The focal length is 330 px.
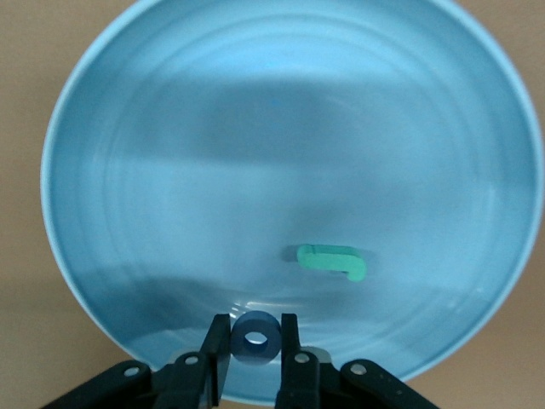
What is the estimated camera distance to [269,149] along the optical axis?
14.0 cm

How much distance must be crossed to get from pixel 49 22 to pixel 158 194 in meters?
0.076

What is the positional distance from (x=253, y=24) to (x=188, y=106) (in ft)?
0.129

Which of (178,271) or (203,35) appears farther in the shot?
(178,271)

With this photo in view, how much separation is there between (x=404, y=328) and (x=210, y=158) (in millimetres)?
128

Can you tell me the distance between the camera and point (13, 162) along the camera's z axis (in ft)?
0.482

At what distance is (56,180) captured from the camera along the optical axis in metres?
0.124

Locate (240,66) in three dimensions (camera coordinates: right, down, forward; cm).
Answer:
(-1.3, -5.4, 12.4)

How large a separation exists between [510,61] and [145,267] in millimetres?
181

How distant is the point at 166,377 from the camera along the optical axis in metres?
0.114

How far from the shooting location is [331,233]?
0.155 m

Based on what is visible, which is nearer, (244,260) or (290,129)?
(290,129)

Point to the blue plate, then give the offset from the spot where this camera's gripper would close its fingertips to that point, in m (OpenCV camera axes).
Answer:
[111, 170], offset (-0.056, -0.078, -0.030)

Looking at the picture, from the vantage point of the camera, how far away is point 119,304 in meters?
0.155

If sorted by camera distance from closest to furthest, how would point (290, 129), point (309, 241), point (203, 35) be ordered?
point (203, 35) → point (290, 129) → point (309, 241)

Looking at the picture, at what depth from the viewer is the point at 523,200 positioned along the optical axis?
0.422 ft

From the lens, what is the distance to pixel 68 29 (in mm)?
126

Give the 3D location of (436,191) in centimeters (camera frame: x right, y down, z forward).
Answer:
(7.1, -0.7, 14.5)
